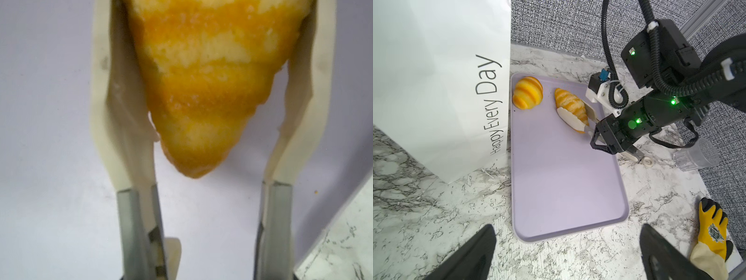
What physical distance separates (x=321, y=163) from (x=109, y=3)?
0.404 feet

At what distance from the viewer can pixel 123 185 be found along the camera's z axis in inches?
2.78

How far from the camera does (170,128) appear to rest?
0.082 m

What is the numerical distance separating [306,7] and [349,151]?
8.8 cm

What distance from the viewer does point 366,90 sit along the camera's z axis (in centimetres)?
10.1

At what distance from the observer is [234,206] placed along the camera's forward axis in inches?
5.02

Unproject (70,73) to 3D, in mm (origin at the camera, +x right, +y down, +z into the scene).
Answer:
(-55, -30, 111)

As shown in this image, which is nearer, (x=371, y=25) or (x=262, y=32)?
(x=262, y=32)

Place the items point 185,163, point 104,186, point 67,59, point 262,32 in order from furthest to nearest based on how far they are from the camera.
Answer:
point 104,186 > point 67,59 > point 185,163 > point 262,32

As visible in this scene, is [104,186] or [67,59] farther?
[104,186]

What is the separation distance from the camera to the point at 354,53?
3.80 inches

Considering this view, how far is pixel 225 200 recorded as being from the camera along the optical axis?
12.7cm

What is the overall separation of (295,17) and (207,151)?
0.170 ft

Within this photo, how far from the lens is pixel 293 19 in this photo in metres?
0.063

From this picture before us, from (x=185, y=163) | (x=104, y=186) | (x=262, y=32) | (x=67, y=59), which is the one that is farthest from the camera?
(x=104, y=186)

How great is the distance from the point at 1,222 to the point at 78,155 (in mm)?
66

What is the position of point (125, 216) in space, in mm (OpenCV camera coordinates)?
(-19, 22, 71)

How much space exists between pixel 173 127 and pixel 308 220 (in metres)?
0.106

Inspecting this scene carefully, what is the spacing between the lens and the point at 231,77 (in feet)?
0.229

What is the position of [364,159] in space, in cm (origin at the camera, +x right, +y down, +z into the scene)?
(10.0, 1.1, 10.9)

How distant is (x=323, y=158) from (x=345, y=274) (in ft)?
0.306

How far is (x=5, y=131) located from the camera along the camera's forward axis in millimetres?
123
